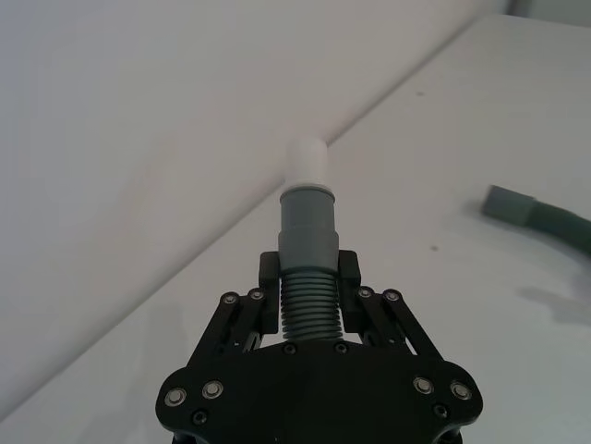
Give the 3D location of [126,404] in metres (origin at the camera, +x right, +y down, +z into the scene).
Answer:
(-0.111, 0.119, 0.237)

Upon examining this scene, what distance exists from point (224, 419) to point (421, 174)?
350 millimetres

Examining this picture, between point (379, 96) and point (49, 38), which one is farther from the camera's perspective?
point (379, 96)

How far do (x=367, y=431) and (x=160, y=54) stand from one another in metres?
0.240

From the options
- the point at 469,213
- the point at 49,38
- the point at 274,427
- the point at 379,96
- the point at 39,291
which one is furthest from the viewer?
the point at 379,96

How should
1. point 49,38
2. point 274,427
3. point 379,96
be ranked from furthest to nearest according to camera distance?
point 379,96 → point 49,38 → point 274,427

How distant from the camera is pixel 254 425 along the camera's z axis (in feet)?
0.321

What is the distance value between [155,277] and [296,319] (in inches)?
8.08

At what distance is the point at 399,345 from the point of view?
0.130 m

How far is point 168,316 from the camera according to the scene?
11.10 inches

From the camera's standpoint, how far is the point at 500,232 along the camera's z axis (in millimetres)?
341

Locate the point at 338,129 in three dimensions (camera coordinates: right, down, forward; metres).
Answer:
(0.053, -0.114, 0.444)

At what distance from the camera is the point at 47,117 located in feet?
0.651

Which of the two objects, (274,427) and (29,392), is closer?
(274,427)

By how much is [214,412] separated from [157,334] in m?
0.191

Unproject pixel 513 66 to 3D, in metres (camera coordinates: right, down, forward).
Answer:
(0.344, -0.246, 0.564)

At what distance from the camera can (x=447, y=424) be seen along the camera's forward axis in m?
0.096

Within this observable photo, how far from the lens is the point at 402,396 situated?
4.11 inches

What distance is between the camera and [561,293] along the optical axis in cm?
29.6

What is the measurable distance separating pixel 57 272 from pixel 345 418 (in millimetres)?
230

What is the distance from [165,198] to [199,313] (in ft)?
0.312

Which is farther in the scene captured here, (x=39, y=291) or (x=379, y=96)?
(x=379, y=96)

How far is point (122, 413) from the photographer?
0.234 metres
